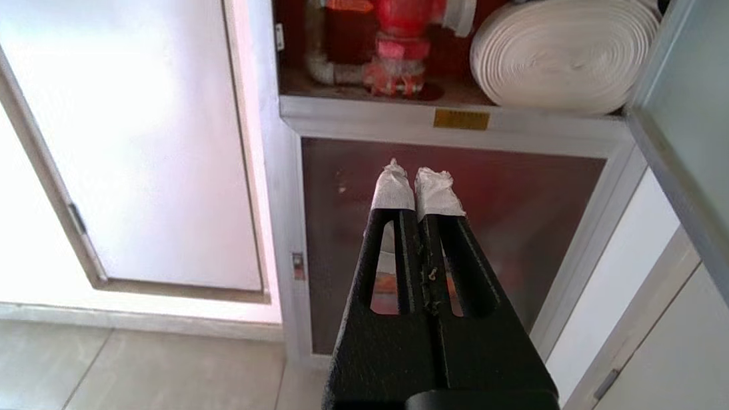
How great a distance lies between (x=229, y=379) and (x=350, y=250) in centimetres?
73.9

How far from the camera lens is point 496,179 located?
80.4 cm

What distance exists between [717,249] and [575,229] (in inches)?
17.30

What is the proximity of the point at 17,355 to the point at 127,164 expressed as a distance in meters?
0.809

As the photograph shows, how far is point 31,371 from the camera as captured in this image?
4.420 feet

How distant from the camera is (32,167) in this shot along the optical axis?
1.098 metres

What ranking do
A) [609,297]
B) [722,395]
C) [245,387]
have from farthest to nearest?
[245,387] > [609,297] > [722,395]

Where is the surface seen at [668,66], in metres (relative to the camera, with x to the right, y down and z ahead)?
(0.459, -0.209, 0.628)

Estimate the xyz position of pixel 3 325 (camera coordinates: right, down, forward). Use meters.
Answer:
(-1.207, 0.401, 1.467)

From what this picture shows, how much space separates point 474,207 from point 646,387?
0.464 meters

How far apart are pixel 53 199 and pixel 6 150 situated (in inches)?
6.36

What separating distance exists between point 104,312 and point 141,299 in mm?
161

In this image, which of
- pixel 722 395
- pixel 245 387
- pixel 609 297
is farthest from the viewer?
pixel 245 387

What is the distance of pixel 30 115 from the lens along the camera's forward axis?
1.042 metres

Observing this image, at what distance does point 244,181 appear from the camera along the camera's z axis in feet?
3.671

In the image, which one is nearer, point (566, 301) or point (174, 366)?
point (566, 301)

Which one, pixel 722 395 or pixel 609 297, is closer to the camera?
pixel 722 395

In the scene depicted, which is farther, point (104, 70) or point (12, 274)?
point (12, 274)

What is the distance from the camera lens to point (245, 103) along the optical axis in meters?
0.982

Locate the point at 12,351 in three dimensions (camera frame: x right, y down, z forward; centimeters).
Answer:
(-112.0, 46.5, 139.8)

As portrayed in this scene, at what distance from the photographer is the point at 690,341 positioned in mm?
686

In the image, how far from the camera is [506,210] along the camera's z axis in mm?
846

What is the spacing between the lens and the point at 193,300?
1386 millimetres
